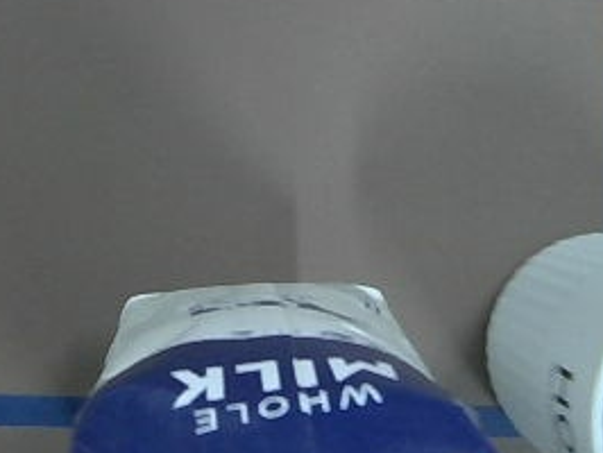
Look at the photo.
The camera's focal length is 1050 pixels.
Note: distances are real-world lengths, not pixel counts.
**Distance, pixel (452, 250) to pixel (459, 193)? Roughly is fine. Spell it out.**
nineteen millimetres

**How far back from the lens is pixel (561, 386)? Roughly is fine. Spell it out.**
two hundred eighty-four millimetres

**Using depth, how far is pixel (19, 50) from pixel (531, 64)? Roughly is fine. Spell it out.**
one hundred seventy millimetres

**How far from the camera would you say pixel (581, 340) is? Roughly is fine. Spell it out.**
two hundred eighty-one millimetres

**Let me know the depth of pixel (19, 50). Roughly is fine. Spell it out.**
three hundred thirty-four millimetres

**how far away is pixel (359, 114) from the camera in this shot
Roughly is fine. Spell it out.**
three hundred forty-nine millimetres

**please estimate depth for pixel (531, 64)
Roughly is fine. Spell it out.**
three hundred fifty-five millimetres

